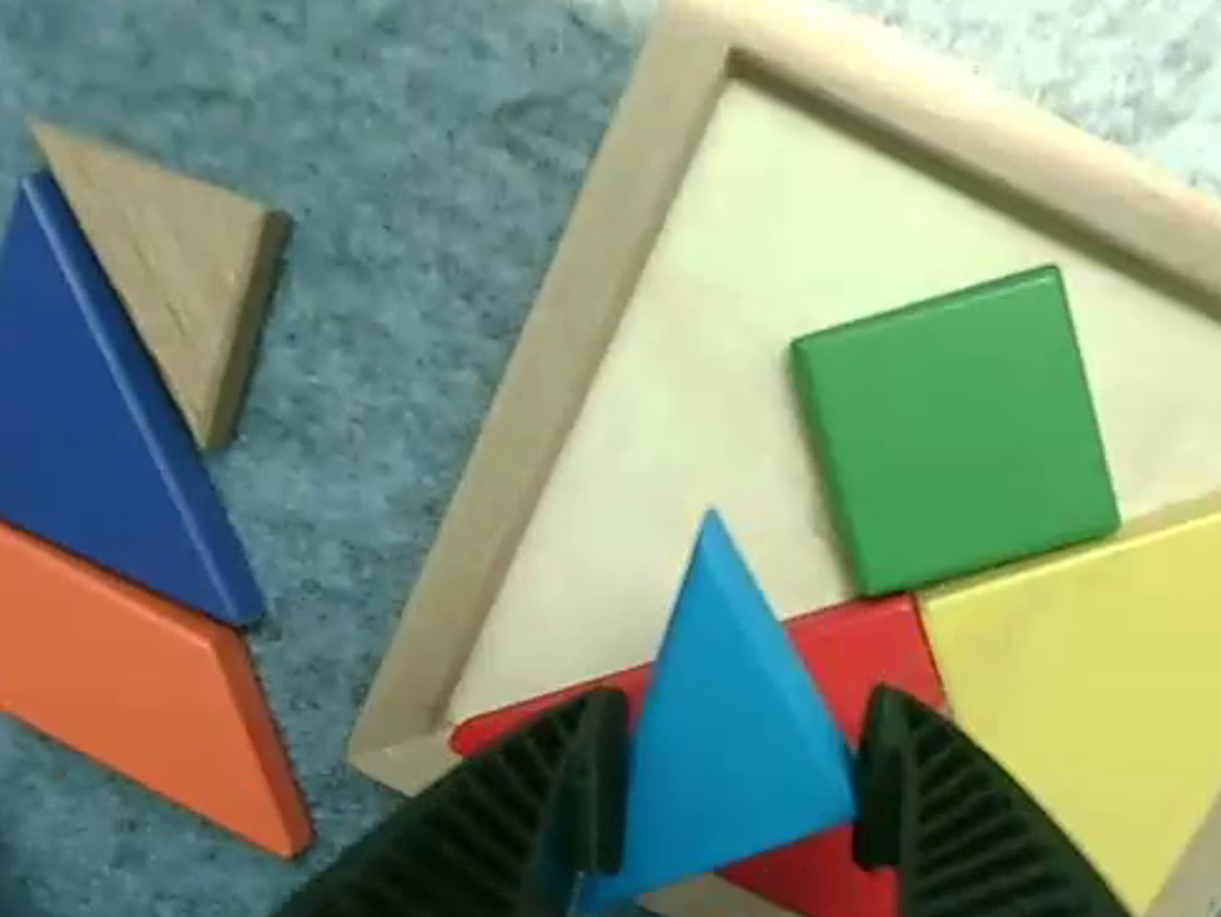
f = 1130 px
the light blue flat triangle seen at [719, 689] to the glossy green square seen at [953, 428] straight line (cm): 5
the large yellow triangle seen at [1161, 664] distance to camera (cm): 15
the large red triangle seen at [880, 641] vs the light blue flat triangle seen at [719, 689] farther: large red triangle
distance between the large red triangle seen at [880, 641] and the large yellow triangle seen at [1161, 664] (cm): 4
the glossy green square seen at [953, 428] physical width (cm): 3
